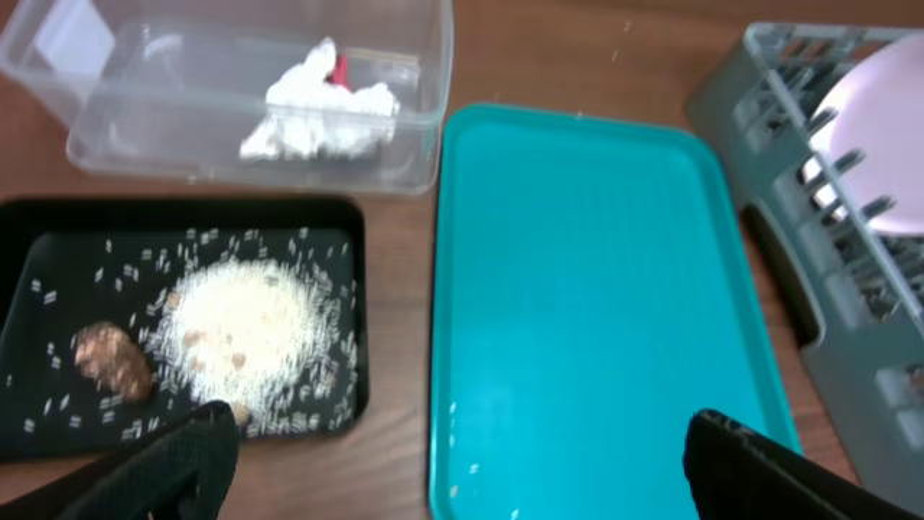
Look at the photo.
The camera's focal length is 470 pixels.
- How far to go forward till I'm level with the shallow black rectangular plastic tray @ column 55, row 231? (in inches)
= 10
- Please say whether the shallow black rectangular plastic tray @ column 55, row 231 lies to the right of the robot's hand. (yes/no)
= no
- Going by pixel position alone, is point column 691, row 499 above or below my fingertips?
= below
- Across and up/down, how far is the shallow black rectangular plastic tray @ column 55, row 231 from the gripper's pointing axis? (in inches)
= 13 left / 3 down
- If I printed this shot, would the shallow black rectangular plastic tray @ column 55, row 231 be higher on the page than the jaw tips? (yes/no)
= yes
